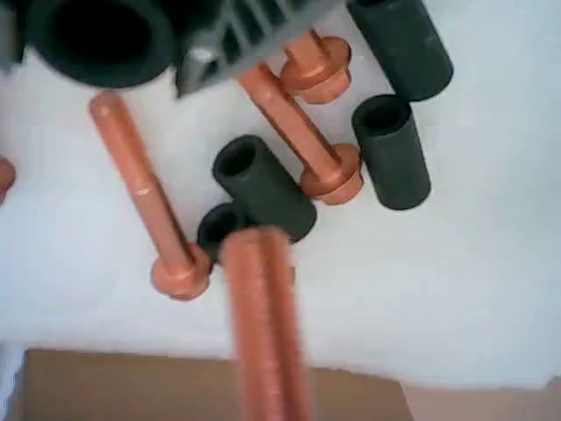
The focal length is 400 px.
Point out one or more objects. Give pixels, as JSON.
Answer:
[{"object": "loose bolts", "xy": [289, 124]}, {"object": "black cylindrical sleeve", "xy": [96, 39]}, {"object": "loose sleeves", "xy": [390, 153]}]

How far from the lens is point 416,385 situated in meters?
0.177

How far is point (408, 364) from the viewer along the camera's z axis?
177mm
